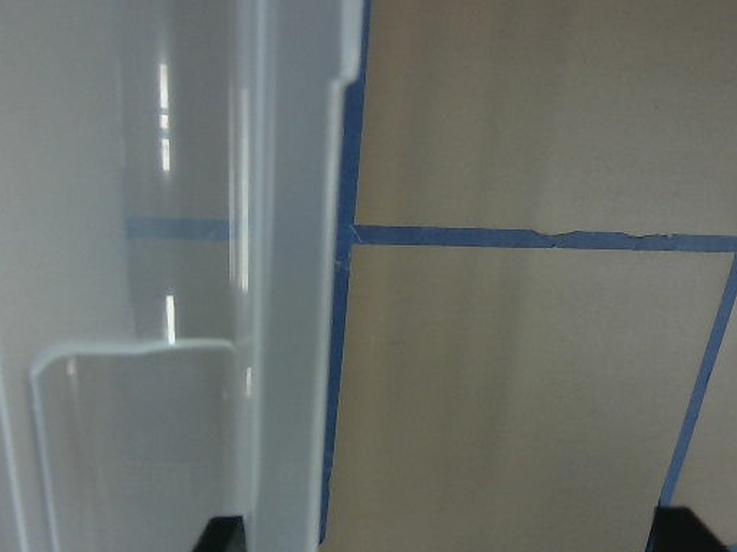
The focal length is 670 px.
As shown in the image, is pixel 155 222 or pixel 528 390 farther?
pixel 528 390

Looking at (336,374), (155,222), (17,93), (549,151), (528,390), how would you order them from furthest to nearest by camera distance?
1. (528,390)
2. (336,374)
3. (549,151)
4. (155,222)
5. (17,93)

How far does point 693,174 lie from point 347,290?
0.197 meters

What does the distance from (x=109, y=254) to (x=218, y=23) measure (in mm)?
114

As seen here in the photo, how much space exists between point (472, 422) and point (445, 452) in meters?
0.025

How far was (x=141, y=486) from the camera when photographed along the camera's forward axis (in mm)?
359

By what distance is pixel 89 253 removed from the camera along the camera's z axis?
30.8 centimetres

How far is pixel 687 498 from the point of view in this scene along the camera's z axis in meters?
0.450

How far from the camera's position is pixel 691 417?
1.387 ft

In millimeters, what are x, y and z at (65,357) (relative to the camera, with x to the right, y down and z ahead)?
(-144, 39, 324)

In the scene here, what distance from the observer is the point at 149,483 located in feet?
1.179

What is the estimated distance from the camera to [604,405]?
15.89 inches

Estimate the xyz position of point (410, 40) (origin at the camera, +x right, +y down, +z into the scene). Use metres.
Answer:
(0.019, -0.106, 0.301)

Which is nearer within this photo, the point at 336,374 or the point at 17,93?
the point at 17,93

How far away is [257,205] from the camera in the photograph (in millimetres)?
315

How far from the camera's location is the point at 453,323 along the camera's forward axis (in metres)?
0.360

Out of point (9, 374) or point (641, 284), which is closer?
point (9, 374)

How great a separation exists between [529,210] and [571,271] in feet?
0.153

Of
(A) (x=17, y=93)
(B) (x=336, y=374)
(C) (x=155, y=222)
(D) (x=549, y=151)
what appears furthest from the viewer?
(B) (x=336, y=374)

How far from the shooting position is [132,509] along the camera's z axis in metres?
0.363

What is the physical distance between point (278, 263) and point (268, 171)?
0.149ft

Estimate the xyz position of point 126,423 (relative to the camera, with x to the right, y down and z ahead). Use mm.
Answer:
(-122, 75, 343)
